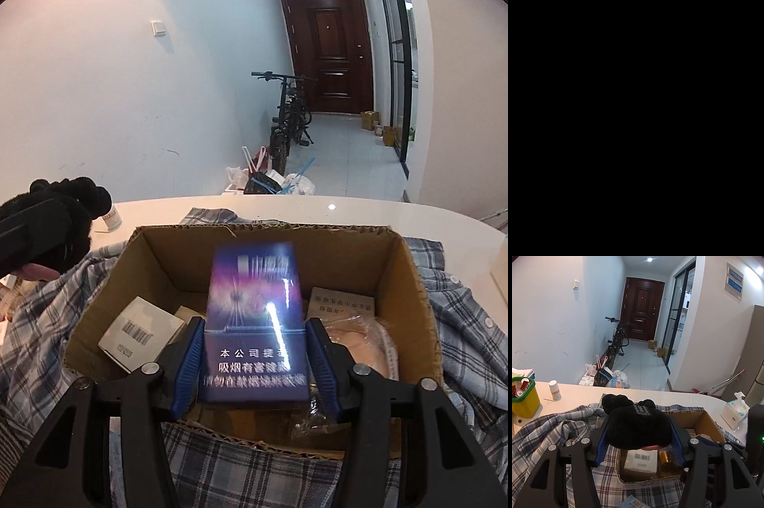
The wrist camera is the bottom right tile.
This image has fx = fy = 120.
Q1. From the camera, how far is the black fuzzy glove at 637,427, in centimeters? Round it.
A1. 9

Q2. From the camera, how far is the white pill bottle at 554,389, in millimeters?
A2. 314

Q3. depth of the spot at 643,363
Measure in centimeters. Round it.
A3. 244

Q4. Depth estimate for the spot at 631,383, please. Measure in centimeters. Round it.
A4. 177

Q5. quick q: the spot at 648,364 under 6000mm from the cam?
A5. yep

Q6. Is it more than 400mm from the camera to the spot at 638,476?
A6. nope

